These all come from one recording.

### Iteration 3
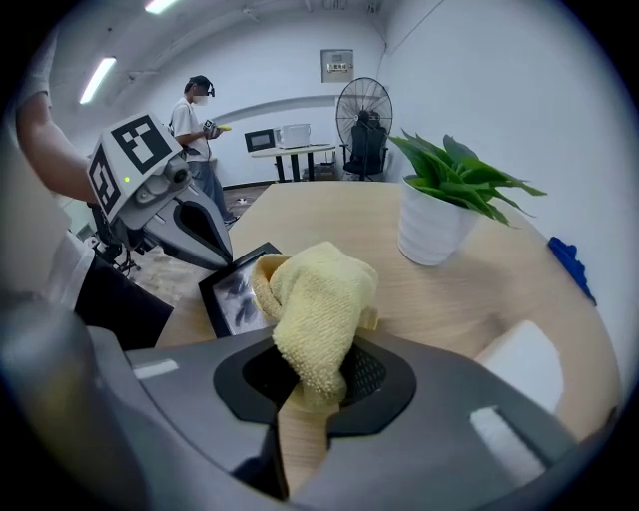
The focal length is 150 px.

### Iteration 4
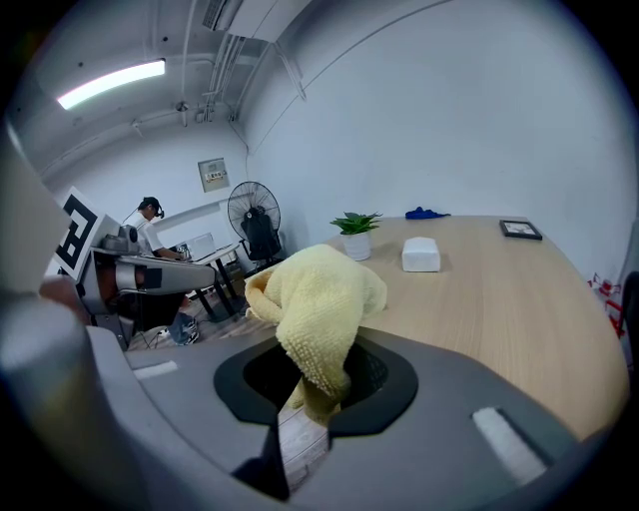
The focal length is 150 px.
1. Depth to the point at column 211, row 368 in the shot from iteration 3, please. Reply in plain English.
About 0.043 m.
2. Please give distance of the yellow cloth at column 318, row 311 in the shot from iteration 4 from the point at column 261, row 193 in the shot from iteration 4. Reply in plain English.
About 2.187 m, straight-line.
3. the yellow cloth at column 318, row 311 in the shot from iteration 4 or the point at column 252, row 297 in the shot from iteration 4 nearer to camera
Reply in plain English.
The yellow cloth at column 318, row 311 in the shot from iteration 4, it seems.
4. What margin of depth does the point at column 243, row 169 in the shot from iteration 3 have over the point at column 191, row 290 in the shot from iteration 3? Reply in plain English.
2.390 m farther.
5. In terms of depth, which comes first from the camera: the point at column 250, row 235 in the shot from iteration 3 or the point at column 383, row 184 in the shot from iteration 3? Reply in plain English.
The point at column 250, row 235 in the shot from iteration 3 is nearer.
